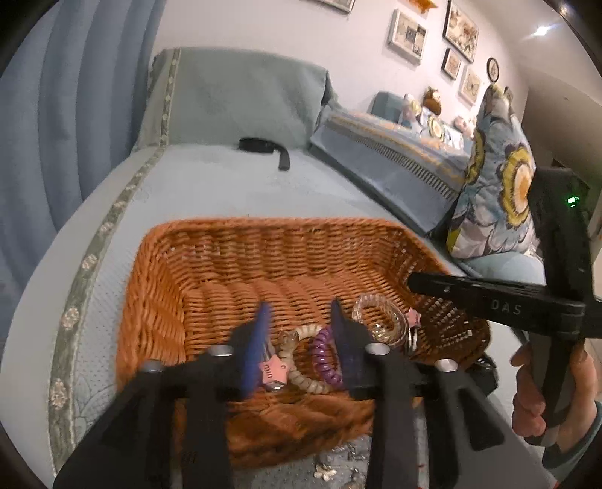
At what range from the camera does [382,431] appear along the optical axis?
0.043 m

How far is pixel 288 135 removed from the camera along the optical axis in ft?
3.038

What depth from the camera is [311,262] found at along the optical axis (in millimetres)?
250

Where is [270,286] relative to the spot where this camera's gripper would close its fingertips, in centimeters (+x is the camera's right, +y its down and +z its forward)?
(-3.0, 0.3, 9.6)

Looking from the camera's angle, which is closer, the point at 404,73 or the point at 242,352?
the point at 242,352

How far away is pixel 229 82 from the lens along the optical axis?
2.424ft

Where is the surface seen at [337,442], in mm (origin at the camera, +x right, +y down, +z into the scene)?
(18, 94, 82)

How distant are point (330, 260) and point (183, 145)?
0.815 metres

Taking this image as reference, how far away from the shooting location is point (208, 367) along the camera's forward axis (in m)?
0.071

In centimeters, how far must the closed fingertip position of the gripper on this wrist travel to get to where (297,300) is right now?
8.8

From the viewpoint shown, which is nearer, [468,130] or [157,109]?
[157,109]

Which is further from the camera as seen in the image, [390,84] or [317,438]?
[390,84]

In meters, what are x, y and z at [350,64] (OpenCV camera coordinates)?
(0.279, -1.032, 0.974)

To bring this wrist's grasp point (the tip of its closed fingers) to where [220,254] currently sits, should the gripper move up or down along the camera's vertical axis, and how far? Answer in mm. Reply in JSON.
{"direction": "up", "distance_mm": 29}

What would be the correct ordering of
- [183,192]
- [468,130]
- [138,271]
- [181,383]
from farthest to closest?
1. [468,130]
2. [183,192]
3. [138,271]
4. [181,383]

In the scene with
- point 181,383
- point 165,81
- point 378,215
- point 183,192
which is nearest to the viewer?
point 181,383

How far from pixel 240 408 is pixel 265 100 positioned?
1022mm

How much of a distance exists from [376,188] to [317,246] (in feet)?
1.454

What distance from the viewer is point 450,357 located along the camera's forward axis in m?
0.166

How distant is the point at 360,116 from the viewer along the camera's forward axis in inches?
30.93

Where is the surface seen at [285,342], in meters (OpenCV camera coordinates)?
(-0.012, 0.069, 0.162)

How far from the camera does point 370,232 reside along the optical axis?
0.271 metres

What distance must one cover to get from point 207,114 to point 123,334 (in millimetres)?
930

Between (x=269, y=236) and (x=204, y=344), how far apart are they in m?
0.118

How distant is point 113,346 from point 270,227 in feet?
0.626

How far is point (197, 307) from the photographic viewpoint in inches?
7.28

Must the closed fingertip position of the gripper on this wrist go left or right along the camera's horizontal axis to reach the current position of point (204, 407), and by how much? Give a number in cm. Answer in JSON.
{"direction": "left", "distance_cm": 2.8}
